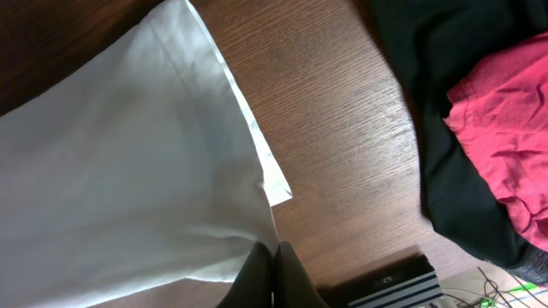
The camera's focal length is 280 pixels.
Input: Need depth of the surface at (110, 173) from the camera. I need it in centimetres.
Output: 22.1 centimetres
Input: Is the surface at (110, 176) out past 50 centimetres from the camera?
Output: no
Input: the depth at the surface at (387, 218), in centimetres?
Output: 27.5 centimetres
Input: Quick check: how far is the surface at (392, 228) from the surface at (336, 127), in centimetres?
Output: 13.7 centimetres
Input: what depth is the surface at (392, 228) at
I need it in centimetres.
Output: 28.3 centimetres
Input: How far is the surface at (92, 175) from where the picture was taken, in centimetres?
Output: 22.1 centimetres
